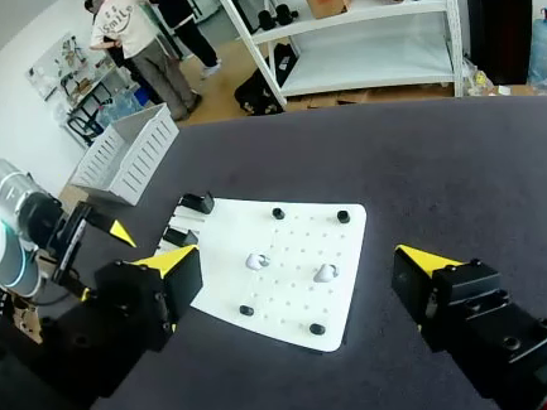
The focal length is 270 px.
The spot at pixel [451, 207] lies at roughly 9 inches from the camera.
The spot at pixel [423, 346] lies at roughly 7 inches from the camera.
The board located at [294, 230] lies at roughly 12 inches from the camera.
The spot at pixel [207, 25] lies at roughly 137 inches from the camera.
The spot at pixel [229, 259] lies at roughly 13 inches from the camera.
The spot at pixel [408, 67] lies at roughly 47 inches from the camera.
